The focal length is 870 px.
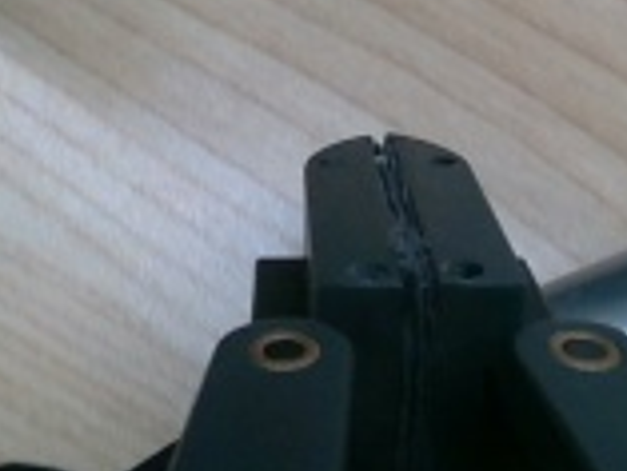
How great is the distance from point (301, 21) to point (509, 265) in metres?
0.065

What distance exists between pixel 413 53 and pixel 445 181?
44mm

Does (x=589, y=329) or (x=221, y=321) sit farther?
(x=221, y=321)

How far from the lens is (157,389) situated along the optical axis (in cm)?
11.2

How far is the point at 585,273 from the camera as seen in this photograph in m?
0.104

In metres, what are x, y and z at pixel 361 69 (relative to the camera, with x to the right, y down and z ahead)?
(0.007, -0.025, 0.129)

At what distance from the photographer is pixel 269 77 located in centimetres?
12.7

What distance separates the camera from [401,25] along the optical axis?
132mm

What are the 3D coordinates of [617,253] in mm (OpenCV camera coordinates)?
(39, 2, 112)

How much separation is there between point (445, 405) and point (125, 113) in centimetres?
6.8

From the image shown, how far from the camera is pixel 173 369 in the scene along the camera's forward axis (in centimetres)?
11.3

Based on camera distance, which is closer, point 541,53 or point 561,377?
point 561,377

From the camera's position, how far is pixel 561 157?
126mm

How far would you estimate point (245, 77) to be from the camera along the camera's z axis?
0.127 meters

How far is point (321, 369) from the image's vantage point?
0.070m

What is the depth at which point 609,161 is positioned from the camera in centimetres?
12.6

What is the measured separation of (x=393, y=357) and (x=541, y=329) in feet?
0.043

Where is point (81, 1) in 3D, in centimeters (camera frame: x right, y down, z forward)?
(-3.6, -3.6, 13.0)

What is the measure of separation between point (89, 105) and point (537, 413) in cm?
8.2

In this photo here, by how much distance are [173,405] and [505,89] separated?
66 millimetres

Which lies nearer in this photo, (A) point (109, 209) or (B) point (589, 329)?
(B) point (589, 329)
